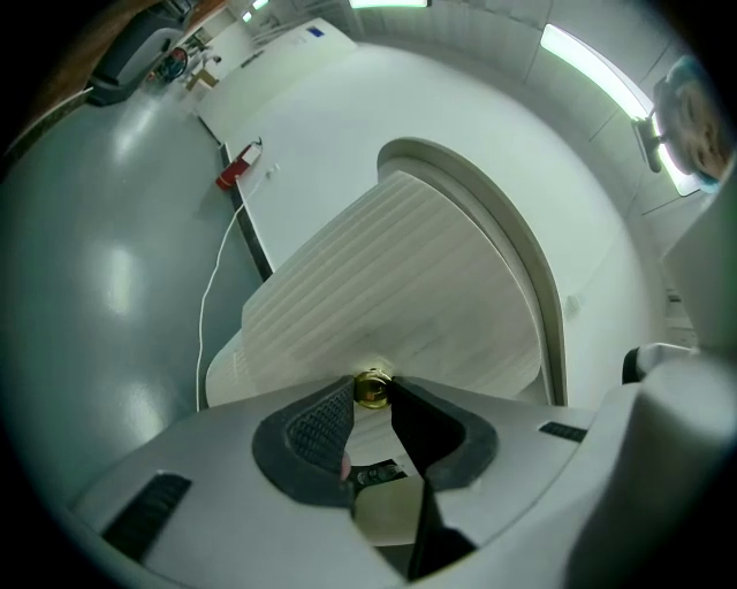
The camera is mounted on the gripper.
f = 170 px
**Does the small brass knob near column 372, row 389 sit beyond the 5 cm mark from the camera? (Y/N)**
Y.

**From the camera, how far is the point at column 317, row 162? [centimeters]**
Approx. 87.6 cm.

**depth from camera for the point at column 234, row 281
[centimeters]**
Approx. 72.3 cm.

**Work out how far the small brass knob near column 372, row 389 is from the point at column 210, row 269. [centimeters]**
Approx. 91.9 cm.

